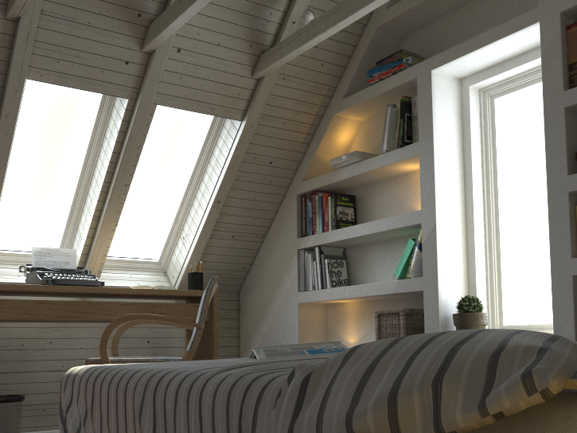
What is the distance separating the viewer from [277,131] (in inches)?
158

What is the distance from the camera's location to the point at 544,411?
0.63 metres

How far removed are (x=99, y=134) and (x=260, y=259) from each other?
4.27 ft

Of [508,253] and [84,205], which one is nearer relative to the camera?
[508,253]

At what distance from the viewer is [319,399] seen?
740 millimetres

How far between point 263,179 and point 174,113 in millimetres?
629

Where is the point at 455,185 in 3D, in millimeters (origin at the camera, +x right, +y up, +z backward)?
(800, 148, -3366)

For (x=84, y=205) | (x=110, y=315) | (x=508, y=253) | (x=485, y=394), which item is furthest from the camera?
(x=84, y=205)

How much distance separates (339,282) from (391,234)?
49 cm

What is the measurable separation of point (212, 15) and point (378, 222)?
128 centimetres

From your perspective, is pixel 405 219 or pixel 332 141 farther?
pixel 332 141

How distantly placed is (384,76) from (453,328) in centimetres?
134

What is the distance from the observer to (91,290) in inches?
141

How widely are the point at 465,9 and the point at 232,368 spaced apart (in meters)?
2.88

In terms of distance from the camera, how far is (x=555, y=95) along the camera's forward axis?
2.79 meters

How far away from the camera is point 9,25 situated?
3082mm

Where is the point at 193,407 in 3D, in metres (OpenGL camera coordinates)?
(-0.15, -0.29, -1.06)

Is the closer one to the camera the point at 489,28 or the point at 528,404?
the point at 528,404

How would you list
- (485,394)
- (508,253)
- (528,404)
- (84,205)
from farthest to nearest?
(84,205)
(508,253)
(485,394)
(528,404)

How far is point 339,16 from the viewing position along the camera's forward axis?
10.3 feet

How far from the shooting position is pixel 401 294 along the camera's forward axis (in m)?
3.47

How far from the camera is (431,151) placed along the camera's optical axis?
3.32 meters

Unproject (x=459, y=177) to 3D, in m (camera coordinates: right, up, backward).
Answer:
(0.82, 0.18, -3.39)
